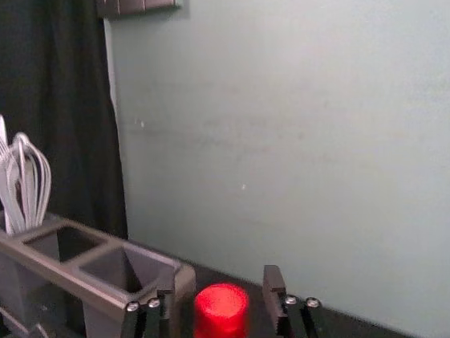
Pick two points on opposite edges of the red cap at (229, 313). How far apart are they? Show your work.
Physical size ≈ 3.1 cm
Edges: (194, 313), (249, 313)
Apparent size = 249 - 194 = 55 px
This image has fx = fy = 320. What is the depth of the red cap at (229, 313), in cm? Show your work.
Depth = focal length * physical size / apparent size = 320 * 3.1 / 55 = 18.0 cm
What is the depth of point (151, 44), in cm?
84.0
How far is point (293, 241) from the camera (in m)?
0.757
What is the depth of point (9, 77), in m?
0.784
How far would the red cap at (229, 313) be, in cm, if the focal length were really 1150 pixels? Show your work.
Depth = focal length * physical size / apparent size = 1150 * 3.1 / 55 = 64.8 cm
